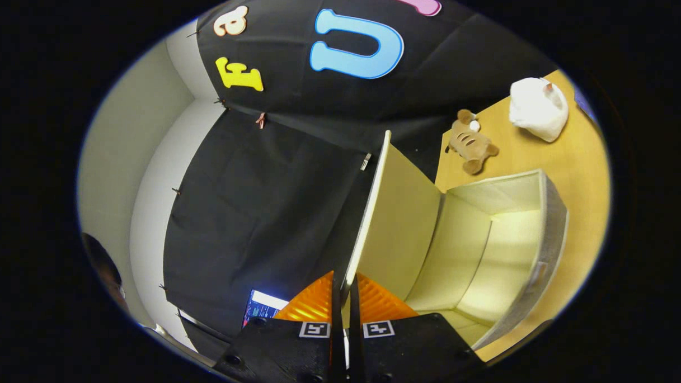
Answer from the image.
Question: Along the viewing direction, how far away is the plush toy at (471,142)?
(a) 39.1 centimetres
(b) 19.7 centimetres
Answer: a

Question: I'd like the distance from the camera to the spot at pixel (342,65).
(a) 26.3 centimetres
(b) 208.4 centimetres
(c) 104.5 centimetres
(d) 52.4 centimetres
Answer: d

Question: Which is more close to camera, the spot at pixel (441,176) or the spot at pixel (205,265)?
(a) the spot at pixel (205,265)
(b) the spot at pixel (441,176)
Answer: b

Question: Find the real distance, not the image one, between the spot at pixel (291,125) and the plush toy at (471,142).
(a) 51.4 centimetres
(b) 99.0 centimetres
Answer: b

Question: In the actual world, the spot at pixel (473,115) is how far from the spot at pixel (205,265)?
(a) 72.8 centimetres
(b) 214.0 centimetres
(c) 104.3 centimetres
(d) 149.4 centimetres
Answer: d

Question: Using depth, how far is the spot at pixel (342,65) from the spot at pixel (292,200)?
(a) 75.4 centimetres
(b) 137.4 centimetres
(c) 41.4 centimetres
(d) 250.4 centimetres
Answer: a

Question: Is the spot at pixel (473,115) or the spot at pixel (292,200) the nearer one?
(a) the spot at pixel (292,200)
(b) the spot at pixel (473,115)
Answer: b

